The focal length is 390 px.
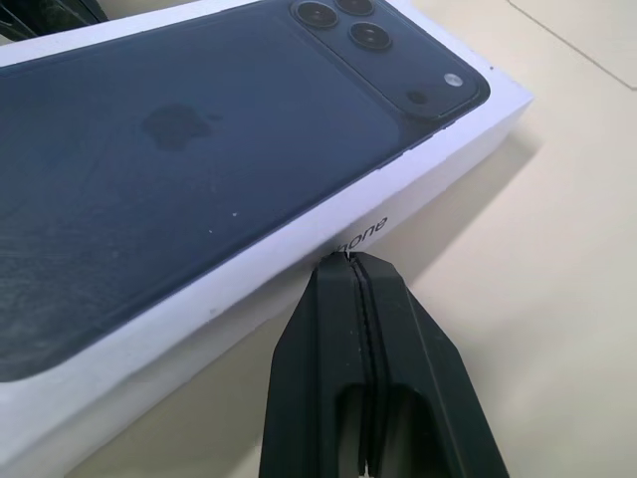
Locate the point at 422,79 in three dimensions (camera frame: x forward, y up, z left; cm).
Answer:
(11.9, 4.8, -3.3)

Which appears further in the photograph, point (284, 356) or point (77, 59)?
point (77, 59)

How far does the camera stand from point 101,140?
0.09m

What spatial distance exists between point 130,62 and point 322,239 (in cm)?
7.0

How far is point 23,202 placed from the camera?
77 mm

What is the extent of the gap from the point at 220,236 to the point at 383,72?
0.07 m

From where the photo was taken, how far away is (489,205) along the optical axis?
13.7cm

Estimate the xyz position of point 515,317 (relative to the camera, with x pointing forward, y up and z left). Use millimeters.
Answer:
(120, -24, -62)

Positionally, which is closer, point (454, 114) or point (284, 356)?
point (284, 356)

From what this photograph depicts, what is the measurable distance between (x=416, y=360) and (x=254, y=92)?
0.257 feet

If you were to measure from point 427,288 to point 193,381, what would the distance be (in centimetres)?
7.2

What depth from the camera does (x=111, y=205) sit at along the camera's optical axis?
3.13 inches

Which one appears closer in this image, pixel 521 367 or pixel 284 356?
pixel 284 356

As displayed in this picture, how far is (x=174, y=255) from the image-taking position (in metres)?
0.08

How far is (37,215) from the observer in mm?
76

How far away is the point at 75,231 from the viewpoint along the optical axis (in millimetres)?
75

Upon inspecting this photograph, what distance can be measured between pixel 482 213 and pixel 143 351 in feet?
0.37

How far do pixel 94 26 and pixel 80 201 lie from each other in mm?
58

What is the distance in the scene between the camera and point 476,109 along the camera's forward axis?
0.382ft

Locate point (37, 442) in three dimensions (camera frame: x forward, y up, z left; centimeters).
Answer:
(6.3, -3.3, 4.5)

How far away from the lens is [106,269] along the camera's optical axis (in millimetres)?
73
